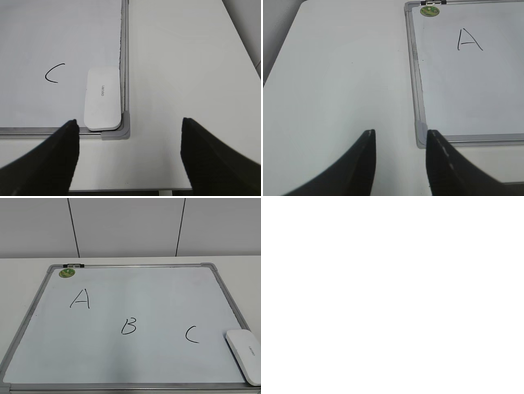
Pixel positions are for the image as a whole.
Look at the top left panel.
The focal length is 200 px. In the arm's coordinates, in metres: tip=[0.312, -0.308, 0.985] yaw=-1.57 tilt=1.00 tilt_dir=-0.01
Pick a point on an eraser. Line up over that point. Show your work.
Eraser: at (103, 98)
Spot straight below the gripper: (125, 183)
Offset right in the image ≈ -0.040 m
Offset up in the image ≈ 0.139 m
Image right, in the arm's axes = (cos(yaw), sin(yaw)) = (cos(-1.57), sin(-1.57)) = (0.001, -1.000)
Image up, in the arm's axes = (-sin(yaw), cos(yaw)) = (1.000, 0.001)
Move = offset right * image right + offset up * image up = -0.040 * (0.001, -1.000) + 0.139 * (1.000, 0.001) = (0.139, 0.040) m
New position = tip + move = (0.312, -0.308) + (0.139, 0.040) = (0.451, -0.268) m
Length of the move = sqrt(0.139^2 + 0.040^2) = 0.145 m
Lined up before the move (within 0.02 m)? 0.145 >= 0.02, so no
